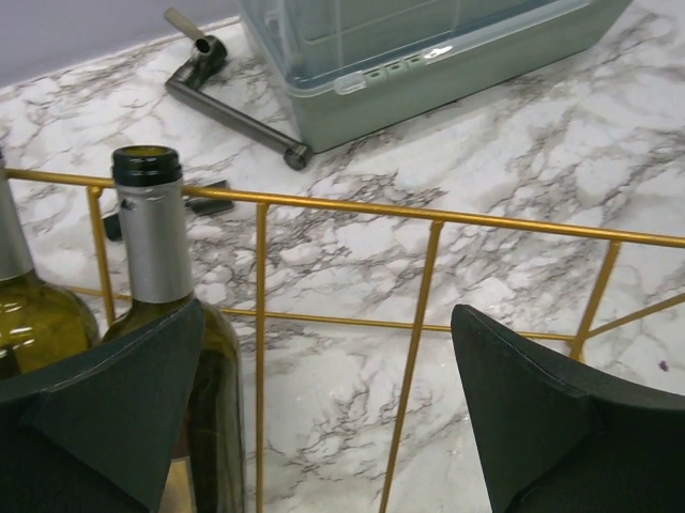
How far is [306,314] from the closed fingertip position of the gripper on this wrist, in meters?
0.247

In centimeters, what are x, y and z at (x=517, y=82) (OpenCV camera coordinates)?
(20.6, -21.5, 50.0)

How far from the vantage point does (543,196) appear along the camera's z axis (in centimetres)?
44.1

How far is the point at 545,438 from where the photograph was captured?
3.21 inches

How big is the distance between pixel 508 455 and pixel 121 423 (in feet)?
0.297

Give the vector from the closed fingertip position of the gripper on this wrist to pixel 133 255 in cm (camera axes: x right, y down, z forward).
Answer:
(-8.9, -2.1, 3.8)

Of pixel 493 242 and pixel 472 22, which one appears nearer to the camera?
pixel 472 22

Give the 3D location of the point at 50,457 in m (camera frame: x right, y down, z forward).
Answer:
(-0.052, 0.034, 0.072)

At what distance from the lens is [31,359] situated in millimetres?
208

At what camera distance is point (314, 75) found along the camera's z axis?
34.6 centimetres

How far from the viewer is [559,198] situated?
0.441 m

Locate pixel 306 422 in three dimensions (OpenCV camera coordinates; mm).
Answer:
(-34, 137, 357)

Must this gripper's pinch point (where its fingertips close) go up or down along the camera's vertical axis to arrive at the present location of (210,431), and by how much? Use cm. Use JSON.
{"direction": "down", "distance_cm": 7.1}

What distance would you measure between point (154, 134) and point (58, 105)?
0.128 metres

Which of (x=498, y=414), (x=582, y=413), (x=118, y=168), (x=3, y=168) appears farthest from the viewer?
(x=3, y=168)

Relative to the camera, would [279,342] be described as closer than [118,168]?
No

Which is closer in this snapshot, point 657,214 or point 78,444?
point 78,444

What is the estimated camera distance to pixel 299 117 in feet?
1.283

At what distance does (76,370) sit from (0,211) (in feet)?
0.508

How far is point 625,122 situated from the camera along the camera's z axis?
479mm

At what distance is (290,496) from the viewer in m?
0.336

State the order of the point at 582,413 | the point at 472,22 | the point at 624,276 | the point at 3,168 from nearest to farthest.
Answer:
the point at 582,413 < the point at 3,168 < the point at 472,22 < the point at 624,276

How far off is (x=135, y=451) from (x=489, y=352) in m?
0.093

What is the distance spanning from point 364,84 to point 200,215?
20.8 cm

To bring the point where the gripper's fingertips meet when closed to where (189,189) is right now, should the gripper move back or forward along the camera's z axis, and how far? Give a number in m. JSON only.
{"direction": "forward", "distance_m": 0.048}

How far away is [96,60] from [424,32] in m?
0.410

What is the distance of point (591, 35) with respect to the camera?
0.486m
